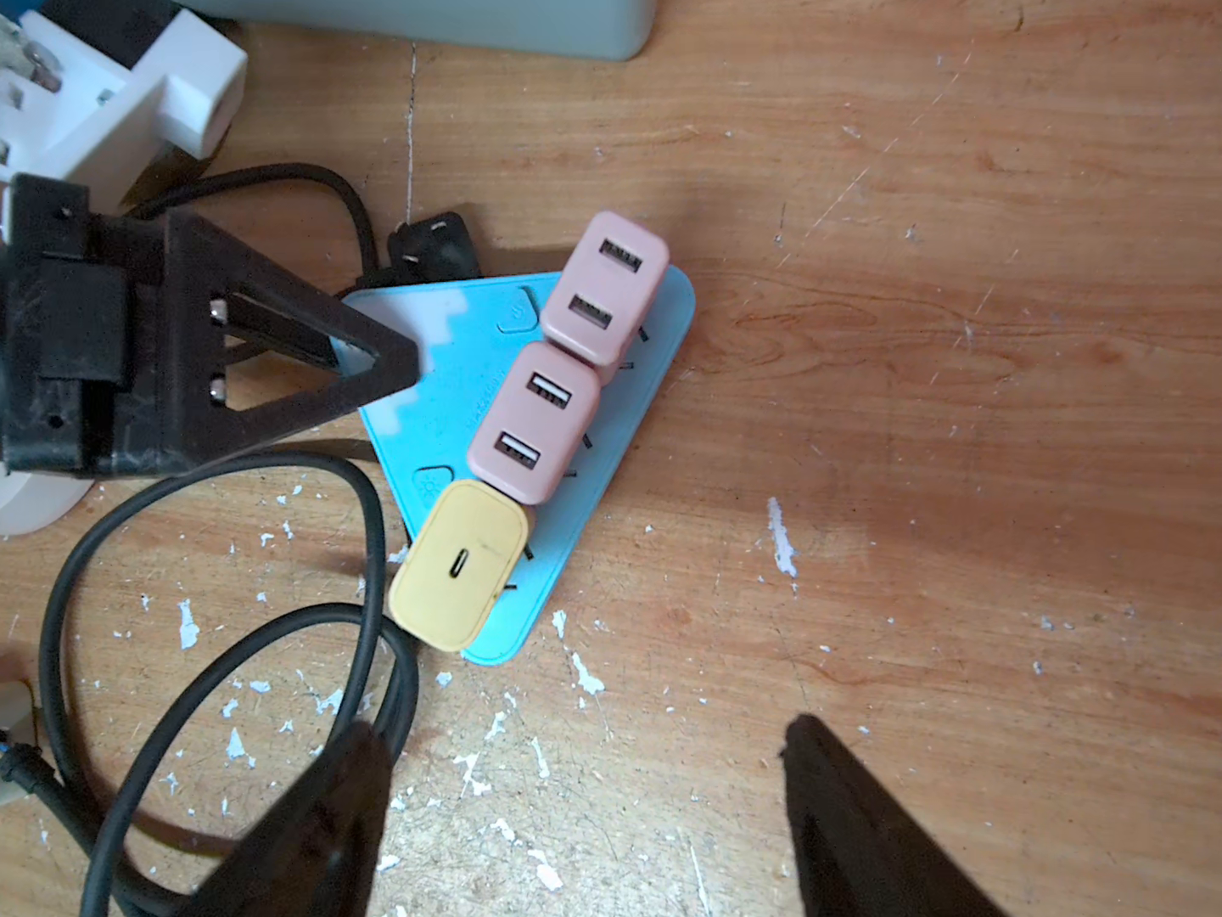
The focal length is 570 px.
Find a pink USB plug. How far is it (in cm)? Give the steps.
Pixel: (613, 275)
Edges: (573, 353), (638, 226)
Apparent span = sqrt((638 - 573)^2 + (353 - 226)^2) = 143 px
Real span: about 4.0 cm
Distance = focal length * real span / apparent span = 570 * 4.0 / 143 = 15.9 cm
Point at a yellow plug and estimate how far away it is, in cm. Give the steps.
Pixel: (466, 551)
Edges: (415, 540), (503, 589)
Apparent span = sqrt((503 - 415)^2 + (589 - 540)^2) = 101 px
Real span: about 2.8 cm
Distance = focal length * real span / apparent span = 570 * 2.8 / 101 = 15.8 cm
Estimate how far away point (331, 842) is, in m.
0.077
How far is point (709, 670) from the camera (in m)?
0.214
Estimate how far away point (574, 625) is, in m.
0.225
